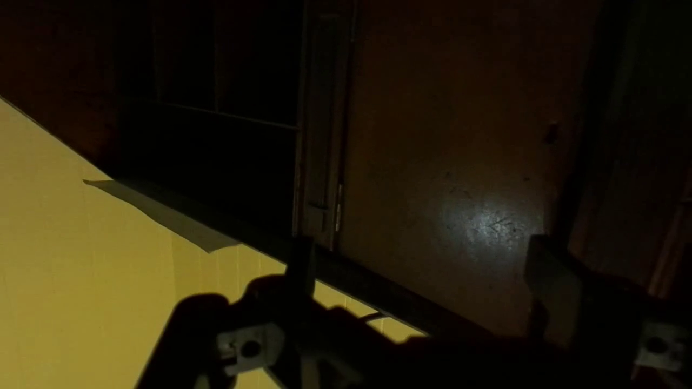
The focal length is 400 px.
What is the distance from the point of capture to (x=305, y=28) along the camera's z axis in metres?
0.295

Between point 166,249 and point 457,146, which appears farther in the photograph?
point 166,249

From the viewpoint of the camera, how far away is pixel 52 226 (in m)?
0.917

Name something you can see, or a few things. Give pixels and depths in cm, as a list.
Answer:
- brown cabinet door (444,140): 24.2 cm
- pale sheet (165,215): 44.0 cm

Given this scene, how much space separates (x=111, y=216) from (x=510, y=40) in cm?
106.3

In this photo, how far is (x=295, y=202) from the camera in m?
0.338

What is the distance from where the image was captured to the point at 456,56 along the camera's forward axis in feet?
0.750

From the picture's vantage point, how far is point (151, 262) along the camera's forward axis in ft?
3.657

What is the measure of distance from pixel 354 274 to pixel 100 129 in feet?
1.443

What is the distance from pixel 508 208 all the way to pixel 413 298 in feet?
0.311

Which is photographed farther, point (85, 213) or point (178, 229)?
point (85, 213)

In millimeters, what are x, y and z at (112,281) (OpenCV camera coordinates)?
(-623, 223, 1047)

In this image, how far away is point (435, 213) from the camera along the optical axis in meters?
0.256

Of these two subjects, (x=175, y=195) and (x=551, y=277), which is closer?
(x=551, y=277)

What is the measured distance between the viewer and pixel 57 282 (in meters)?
0.949

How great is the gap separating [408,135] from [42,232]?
0.991 meters

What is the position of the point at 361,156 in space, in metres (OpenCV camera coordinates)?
(0.009, -0.029, 0.286)

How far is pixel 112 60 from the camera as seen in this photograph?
52.3cm
